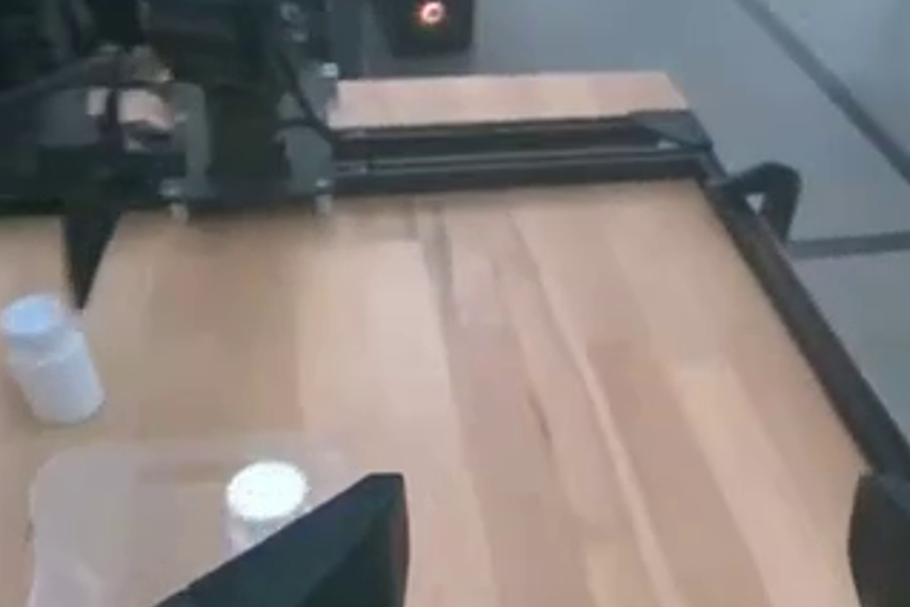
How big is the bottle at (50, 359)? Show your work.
True size ≈ 7.7 cm
Opposite edges: (20, 299), (81, 419)
Apparent size = √((81 − 20)² + (419 − 299)²) = 135 px
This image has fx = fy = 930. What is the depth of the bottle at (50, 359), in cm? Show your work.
Distance from the camera = focal length × true size / apparent size = 930 × 7.7 / 135 = 53.0 cm
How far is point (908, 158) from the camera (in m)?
2.504
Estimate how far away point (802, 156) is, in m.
2.467
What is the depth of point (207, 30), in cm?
59.4
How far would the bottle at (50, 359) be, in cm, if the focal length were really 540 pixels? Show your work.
Distance from the camera = focal length × true size / apparent size = 540 × 7.7 / 135 = 30.8 cm
